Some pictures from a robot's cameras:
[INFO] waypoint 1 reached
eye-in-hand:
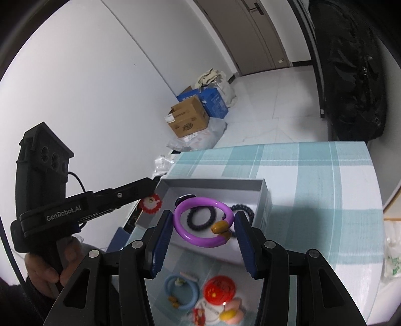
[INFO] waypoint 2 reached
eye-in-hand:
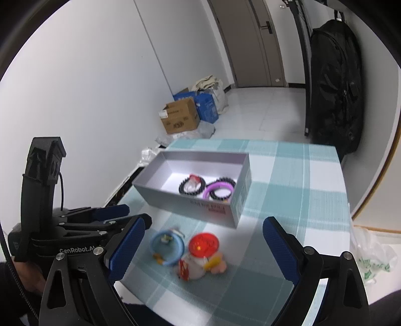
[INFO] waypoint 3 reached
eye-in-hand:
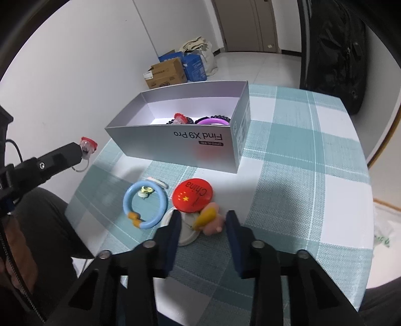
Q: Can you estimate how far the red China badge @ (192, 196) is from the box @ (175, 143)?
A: 5.6 centimeters
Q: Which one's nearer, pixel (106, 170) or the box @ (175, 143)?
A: The box @ (175, 143)
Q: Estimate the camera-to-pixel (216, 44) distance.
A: 174.8 centimeters
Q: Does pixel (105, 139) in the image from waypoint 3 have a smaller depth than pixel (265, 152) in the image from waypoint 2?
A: No
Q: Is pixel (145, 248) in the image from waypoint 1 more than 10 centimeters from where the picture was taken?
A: No
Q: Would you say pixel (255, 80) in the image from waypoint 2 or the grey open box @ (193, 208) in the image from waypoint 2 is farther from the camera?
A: Pixel (255, 80) in the image from waypoint 2
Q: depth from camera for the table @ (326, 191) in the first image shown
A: 16.5 centimeters
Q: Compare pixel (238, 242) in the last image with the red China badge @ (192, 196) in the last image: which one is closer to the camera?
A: Pixel (238, 242) in the last image
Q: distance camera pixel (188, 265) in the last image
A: 11.8 centimeters
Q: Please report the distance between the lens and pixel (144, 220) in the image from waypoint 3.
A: 15.3 centimeters
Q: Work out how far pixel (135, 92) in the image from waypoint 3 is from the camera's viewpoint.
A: 96.3 centimeters
